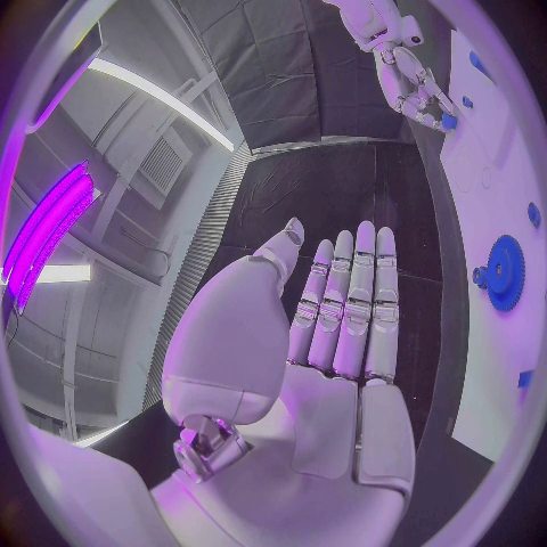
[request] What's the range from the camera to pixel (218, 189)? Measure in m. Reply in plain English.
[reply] Roughly 1.53 metres from the viewpoint.
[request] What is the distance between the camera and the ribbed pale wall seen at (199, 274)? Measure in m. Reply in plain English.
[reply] Depth: 1.19 metres.
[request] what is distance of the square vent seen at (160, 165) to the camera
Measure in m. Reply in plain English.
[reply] Maybe 1.42 metres.
